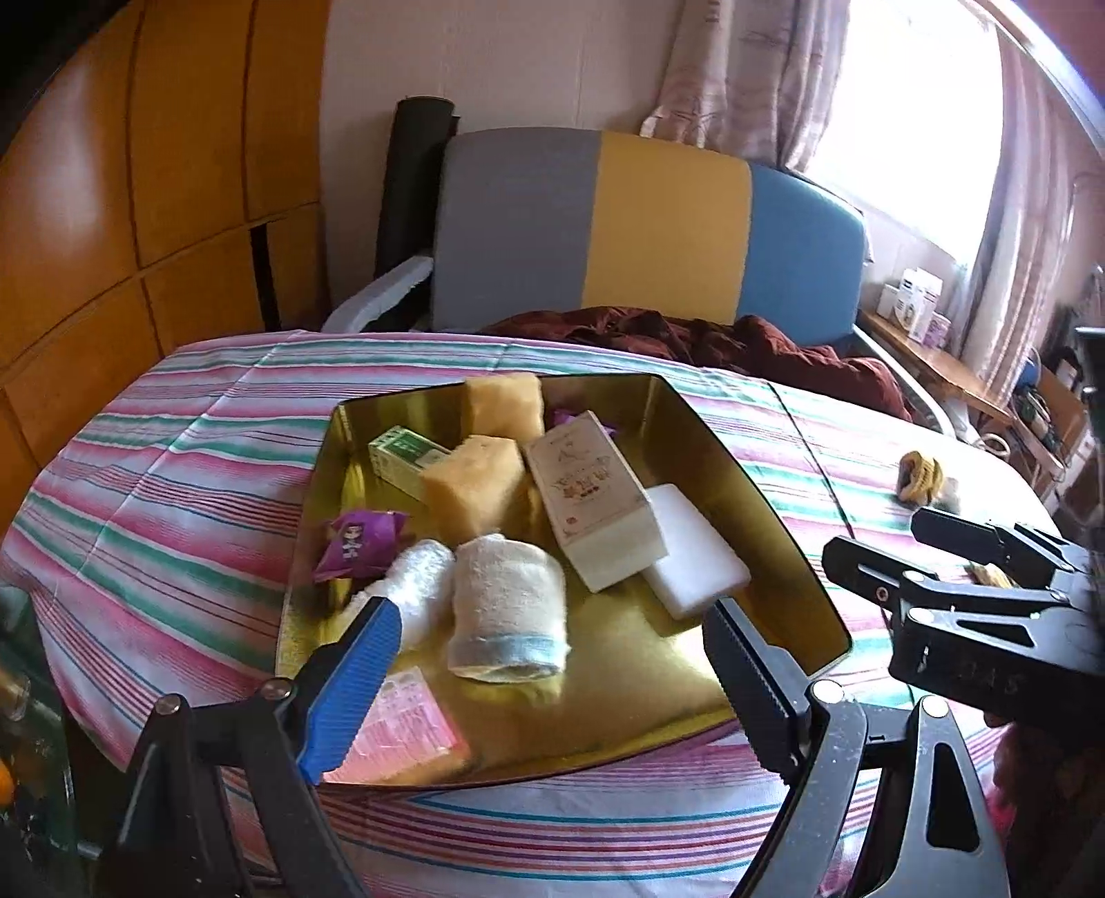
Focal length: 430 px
Please tell me the depth of the small carton at (596, 503) as seen from the camera. Give it in centimetres. Use a full sentence.
=> The camera is separated from the small carton at (596, 503) by 22.5 cm.
How long is the small carton at (596, 503) at its longest point? Give it in centimetres. Use a full sentence.
=> Along its longest axis, the small carton at (596, 503) measures 10.6 cm.
Does the small carton at (596, 503) have a width larger than 3 cm?
=> Yes
How far away does the brown garment sit from the point where this was shot? Give it in centimetres. Use a full sentence.
=> Looking through the camera, the brown garment is about 75.4 cm away.
I need the actual distance from the brown garment at (753, 347) to the small carton at (596, 503), not the on-screen one. Give it in centimetres. Use a full sentence.
=> Measured point to point, the brown garment at (753, 347) and the small carton at (596, 503) are 71.4 cm apart.
